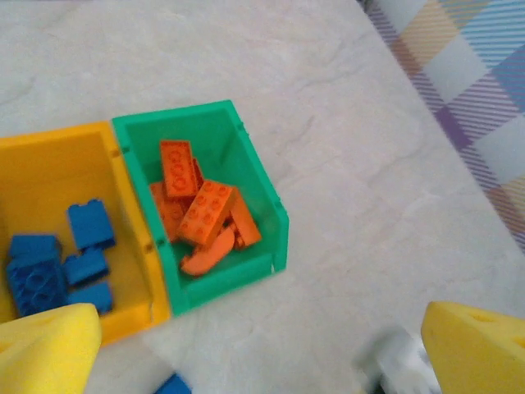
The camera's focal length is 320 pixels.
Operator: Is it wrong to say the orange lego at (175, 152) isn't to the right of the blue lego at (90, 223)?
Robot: Yes.
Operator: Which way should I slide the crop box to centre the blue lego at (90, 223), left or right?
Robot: Left.
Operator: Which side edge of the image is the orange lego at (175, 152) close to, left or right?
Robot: Left.
